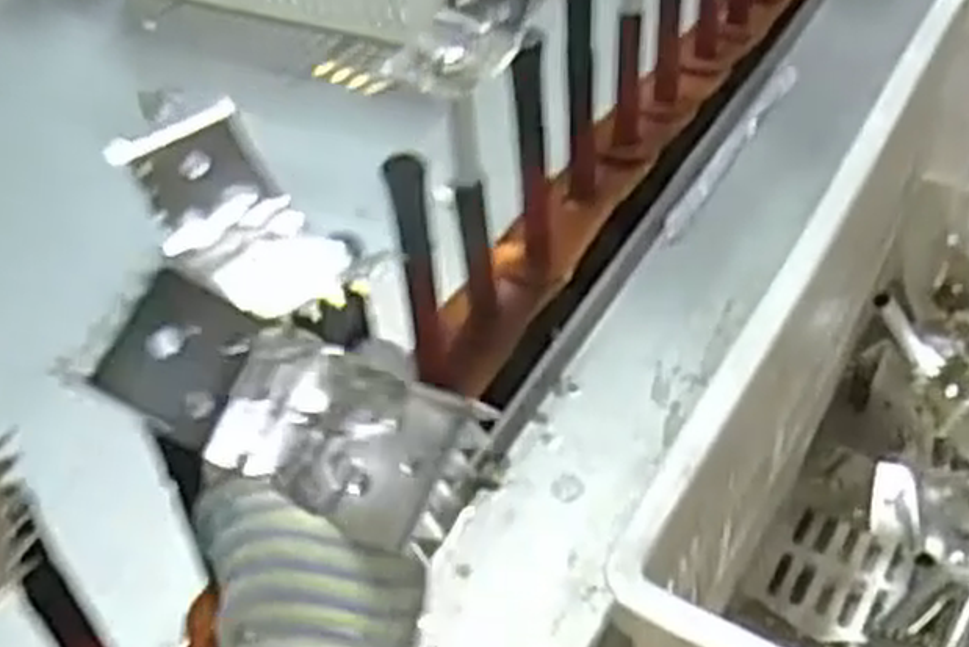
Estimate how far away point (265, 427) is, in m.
0.34
